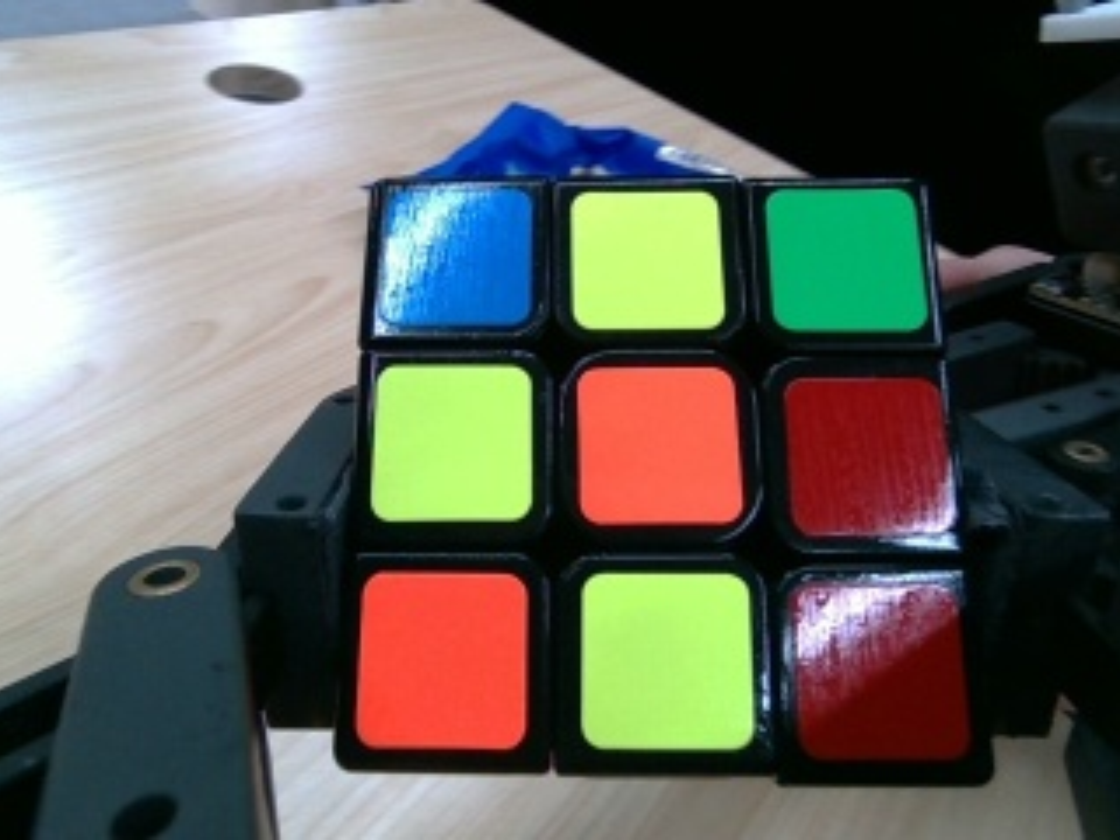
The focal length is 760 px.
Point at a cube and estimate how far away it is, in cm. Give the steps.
Location: (656, 474)
Edges: (356, 472), (961, 483)
Size in pixels = √((961 - 356)² + (483 - 472)²) = 605 px
Real size ≈ 6.0 cm
Distance = focal length · real size / size in pixels = 760 · 6.0 / 605 = 7.5 cm
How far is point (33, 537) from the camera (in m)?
0.199
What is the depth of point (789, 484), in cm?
7.4
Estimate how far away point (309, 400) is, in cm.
25.6
